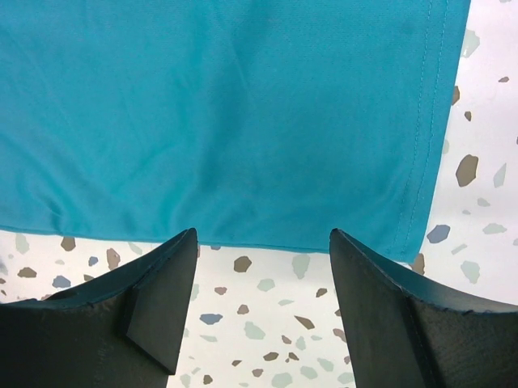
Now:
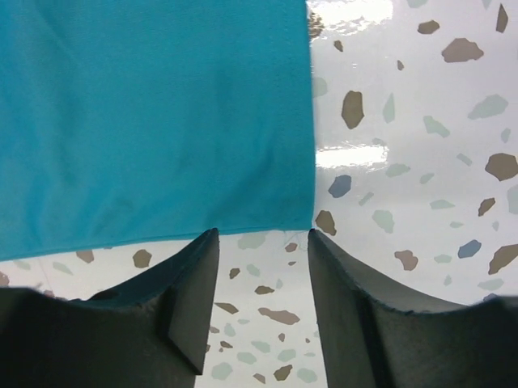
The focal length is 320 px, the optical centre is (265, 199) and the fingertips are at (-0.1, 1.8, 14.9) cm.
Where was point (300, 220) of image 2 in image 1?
[406, 253]
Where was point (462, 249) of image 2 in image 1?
out of view
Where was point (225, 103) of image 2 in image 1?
[365, 141]
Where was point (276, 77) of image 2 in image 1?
[416, 127]
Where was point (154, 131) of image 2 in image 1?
[297, 152]
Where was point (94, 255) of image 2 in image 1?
[200, 253]
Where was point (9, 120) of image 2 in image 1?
[176, 125]
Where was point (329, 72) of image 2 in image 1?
[454, 135]
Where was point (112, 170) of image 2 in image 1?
[248, 179]
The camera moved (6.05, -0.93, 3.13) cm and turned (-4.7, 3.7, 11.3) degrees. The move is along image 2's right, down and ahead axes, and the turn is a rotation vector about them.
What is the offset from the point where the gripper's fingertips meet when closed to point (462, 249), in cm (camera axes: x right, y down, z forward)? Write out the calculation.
Match in image 1: out of view, so can't triangulate
Depth ≈ 21.1 cm
Right of the camera ≈ 13.2 cm
Down from the camera ≈ 3.4 cm
From the fingertips = (right, down, depth) − fingertips = (13.2, 3.4, 21.1) − (-0.1, 1.8, 14.9) = (13.3, 1.6, 6.2) cm
Between the fingers? no
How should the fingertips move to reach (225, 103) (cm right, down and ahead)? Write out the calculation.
Match in image 1: (365, 141)
Lens distortion: small
With the camera's turn undone = (365, 141) rotated by (4.7, -3.7, -11.3) degrees = (329, 98)
Disparity in x = 329 − 225 = 104 px
Pixels from centre = 329 − 265 = 64 px
Depth = (focal length × move right − pixels from centre × move ahead) / disparity = (320 × 6.05 − 64 × 3.13) / 104 = (1936 − 200.32) / 104 = 1735.68 / 104 = 16.7 cm
Right of the camera = (x − centre x) × depth / focal length = (225 − 265) × 16.7 / 320 = -2.1 cm
Down from the camera = (y − centre y) × depth / focal length = (103 − 199) × 16.7 / 320 = -5.0 cm
From the fingertips = (right, down, depth) − fingertips = (-2.1, -5.0, 16.7) − (-0.1, 1.8, 14.9) = (-2.0, -6.8, 1.8) cm
Between the fingers? no
